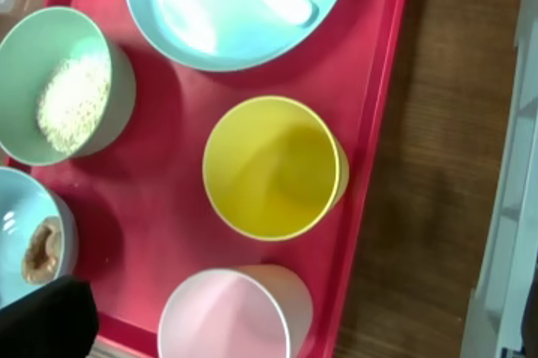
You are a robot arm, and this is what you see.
For 'the gripper does not have the pink cup on its ___ side' to be accurate in the camera view, which word goes in the blank, left or right? right
Which edge of the image, left or right, is the pink cup closer to than the gripper is? left
